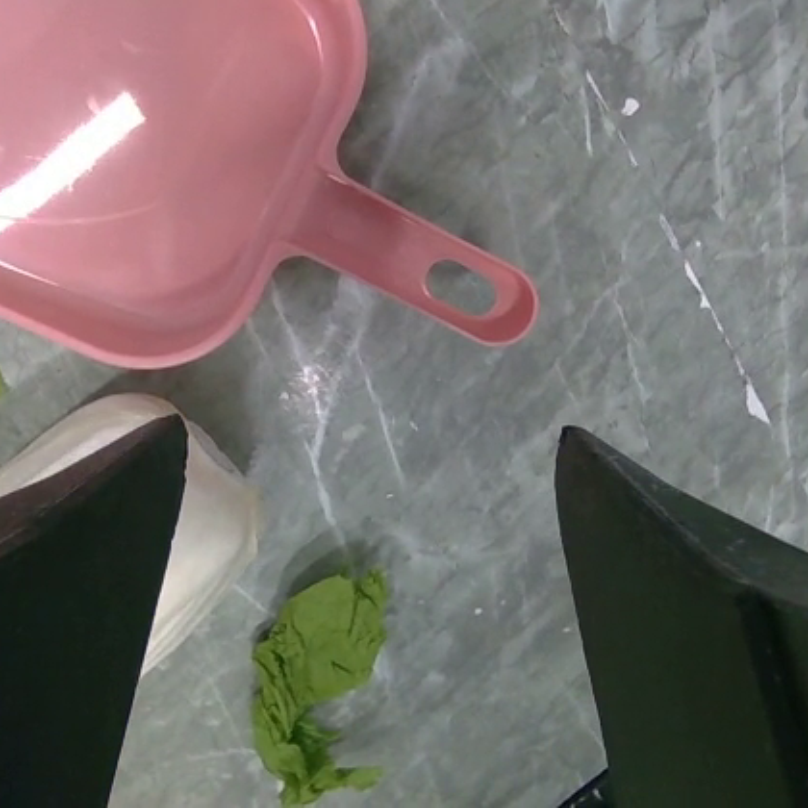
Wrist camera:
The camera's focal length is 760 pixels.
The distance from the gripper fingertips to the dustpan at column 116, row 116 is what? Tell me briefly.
I estimate 15.1 centimetres.
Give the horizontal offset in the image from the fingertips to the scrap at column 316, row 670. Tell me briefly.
2.6 centimetres to the left, roughly.
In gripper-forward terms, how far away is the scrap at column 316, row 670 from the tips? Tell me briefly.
The scrap at column 316, row 670 is 0.6 centimetres ahead.
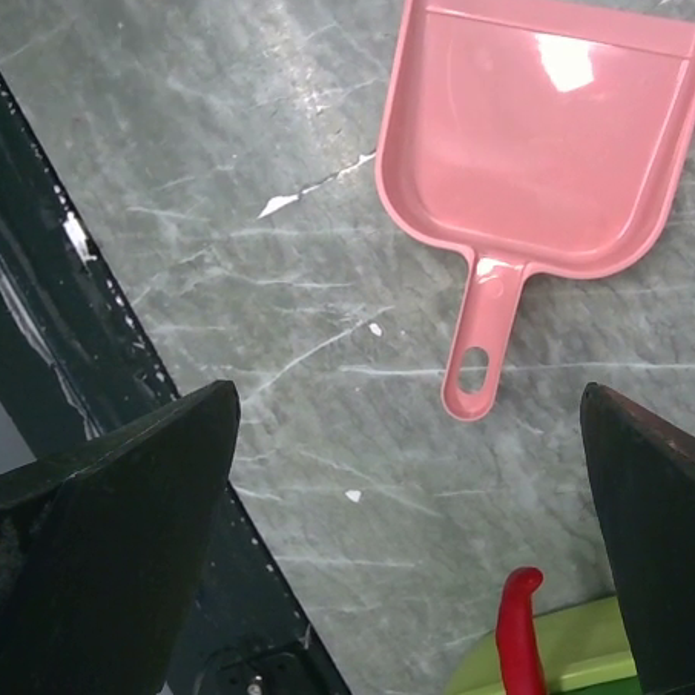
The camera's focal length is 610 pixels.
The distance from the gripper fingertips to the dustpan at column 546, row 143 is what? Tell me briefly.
I estimate 19.7 centimetres.
